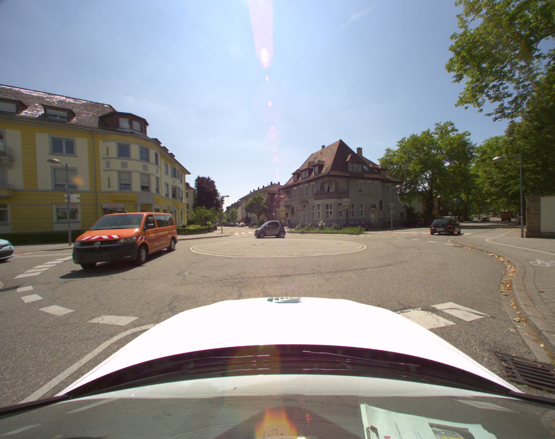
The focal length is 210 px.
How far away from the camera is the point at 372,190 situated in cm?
3515

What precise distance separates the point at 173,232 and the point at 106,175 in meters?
18.2

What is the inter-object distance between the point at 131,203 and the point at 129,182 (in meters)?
2.20

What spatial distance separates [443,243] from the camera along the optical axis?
12.3 meters

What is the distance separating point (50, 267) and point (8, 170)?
20510 millimetres

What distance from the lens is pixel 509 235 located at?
16.0m

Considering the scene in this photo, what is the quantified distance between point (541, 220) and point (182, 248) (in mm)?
22621

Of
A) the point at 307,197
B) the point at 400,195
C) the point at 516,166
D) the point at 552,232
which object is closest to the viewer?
the point at 552,232

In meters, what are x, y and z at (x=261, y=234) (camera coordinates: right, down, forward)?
(-1.75, 1.39, 18.49)

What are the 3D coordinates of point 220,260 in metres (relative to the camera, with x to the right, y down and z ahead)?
(-2.20, 1.51, 7.53)

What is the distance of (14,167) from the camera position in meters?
18.9

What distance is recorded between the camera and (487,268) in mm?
6188

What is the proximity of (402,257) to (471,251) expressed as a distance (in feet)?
12.8

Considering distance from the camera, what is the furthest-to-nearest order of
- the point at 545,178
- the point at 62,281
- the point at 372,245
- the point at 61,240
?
the point at 61,240 → the point at 545,178 → the point at 372,245 → the point at 62,281

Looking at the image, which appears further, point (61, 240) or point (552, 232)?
point (61, 240)

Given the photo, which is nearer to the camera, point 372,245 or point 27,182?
point 372,245

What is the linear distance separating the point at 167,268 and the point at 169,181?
1186 inches

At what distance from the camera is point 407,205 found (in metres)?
49.4

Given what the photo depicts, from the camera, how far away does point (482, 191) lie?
3845cm

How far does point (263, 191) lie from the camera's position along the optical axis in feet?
240

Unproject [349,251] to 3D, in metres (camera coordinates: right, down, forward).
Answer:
(3.03, 1.45, 9.19)

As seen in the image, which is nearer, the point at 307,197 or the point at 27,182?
the point at 27,182

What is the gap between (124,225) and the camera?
8779 millimetres
